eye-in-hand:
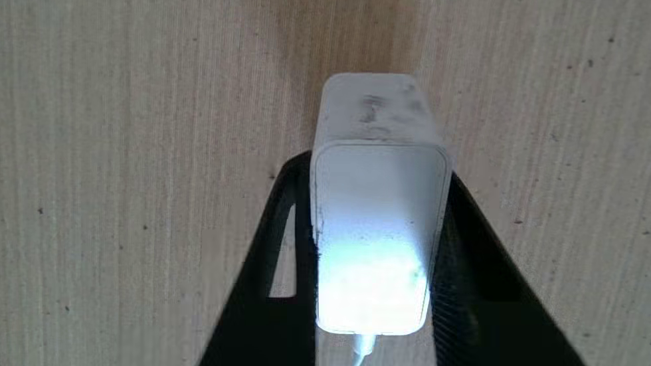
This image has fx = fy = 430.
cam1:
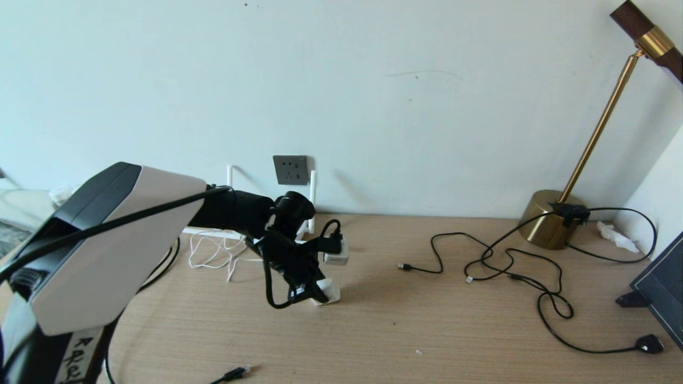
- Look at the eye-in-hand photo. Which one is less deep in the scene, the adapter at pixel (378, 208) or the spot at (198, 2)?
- the adapter at pixel (378, 208)
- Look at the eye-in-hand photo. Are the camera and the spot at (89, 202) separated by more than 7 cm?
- yes
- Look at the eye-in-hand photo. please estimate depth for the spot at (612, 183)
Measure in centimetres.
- ~15.9 cm
